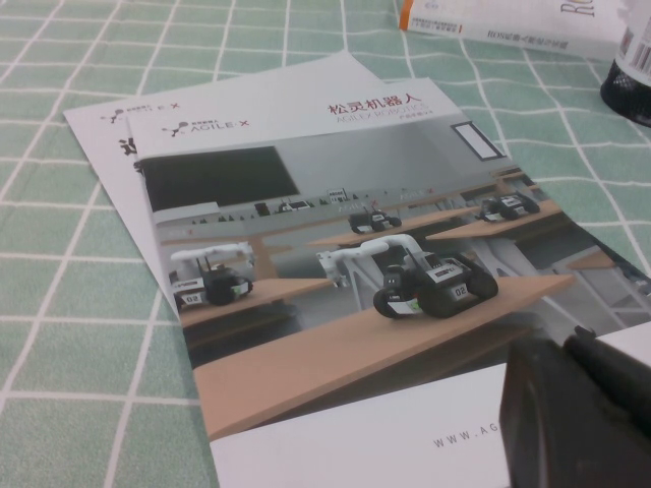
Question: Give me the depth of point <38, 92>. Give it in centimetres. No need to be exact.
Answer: About 43 centimetres.

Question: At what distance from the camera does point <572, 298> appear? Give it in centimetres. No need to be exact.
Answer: 28 centimetres or so.

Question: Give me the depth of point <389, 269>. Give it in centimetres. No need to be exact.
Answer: About 29 centimetres.

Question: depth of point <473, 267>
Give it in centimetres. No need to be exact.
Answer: Estimated at 29 centimetres.

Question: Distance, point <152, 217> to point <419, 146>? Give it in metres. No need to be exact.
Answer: Roughly 0.17 metres in a straight line.

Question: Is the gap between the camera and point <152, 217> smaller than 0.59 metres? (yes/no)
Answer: Yes.

